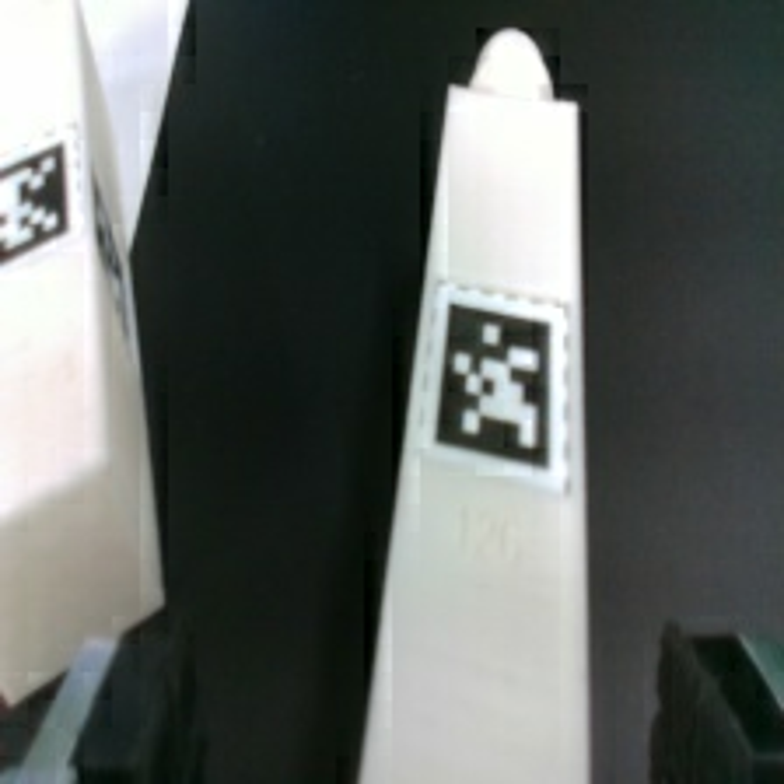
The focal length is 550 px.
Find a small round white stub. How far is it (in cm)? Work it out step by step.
Pixel: (509, 64)
Edge pixels: (482, 58), (544, 68)
Apparent size = sqrt((544 - 482)^2 + (68 - 58)^2) = 63 px
Real size: about 1.6 cm
Distance = focal length * real size / apparent size = 550 * 1.6 / 63 = 14.0 cm
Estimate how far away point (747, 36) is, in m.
0.197
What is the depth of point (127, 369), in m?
0.126
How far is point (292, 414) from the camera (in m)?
0.136
